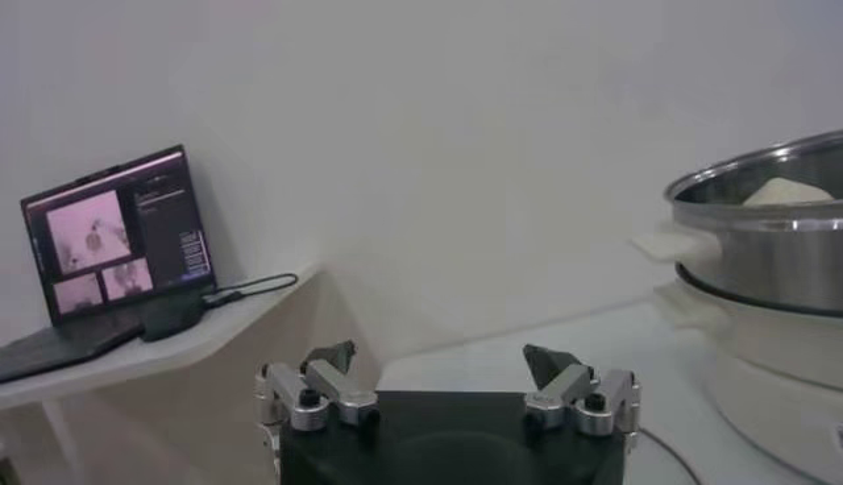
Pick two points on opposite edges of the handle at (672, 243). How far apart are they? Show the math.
Actual size ≈ 6.7 cm
Edge pixels: (631, 243), (719, 243)
Apparent size = 719 - 631 = 88 px
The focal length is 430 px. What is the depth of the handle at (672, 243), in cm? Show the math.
Distance from the camera = focal length × actual size / apparent size = 430 × 6.7 / 88 = 32.7 cm
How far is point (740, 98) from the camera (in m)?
0.62
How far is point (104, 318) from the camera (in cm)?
72.1
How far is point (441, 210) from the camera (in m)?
0.72
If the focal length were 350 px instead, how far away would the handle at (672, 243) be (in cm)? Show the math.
Distance from the camera = focal length × actual size / apparent size = 350 × 6.7 / 88 = 26.6 cm
